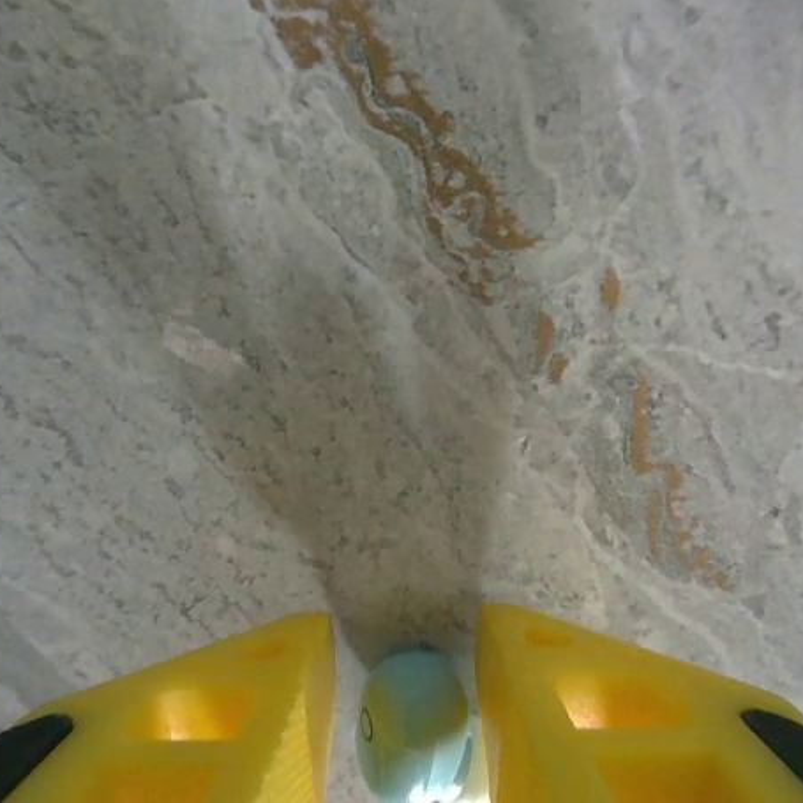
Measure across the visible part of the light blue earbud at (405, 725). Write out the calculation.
Real size: about 1.5 cm
Opposite edges: (359, 725), (470, 725)
Apparent size = 470 - 359 = 111 px
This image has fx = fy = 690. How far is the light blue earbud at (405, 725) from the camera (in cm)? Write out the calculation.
Depth = focal length * real size / apparent size = 690 * 1.5 / 111 = 9.3 cm
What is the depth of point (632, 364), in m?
0.081
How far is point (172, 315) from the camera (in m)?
0.082
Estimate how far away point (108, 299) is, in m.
0.082
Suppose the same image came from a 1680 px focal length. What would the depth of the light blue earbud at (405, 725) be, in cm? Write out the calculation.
Depth = focal length * real size / apparent size = 1680 * 1.5 / 111 = 22.7 cm
